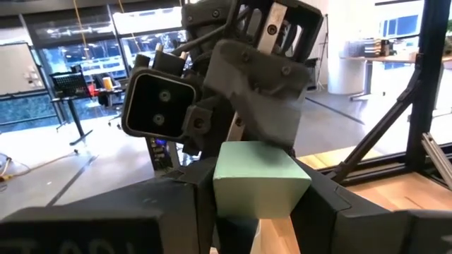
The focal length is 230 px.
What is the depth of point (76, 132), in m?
4.04
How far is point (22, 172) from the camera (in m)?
2.92
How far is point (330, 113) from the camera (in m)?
3.56
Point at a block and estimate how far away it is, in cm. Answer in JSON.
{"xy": [261, 180], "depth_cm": 7.6}
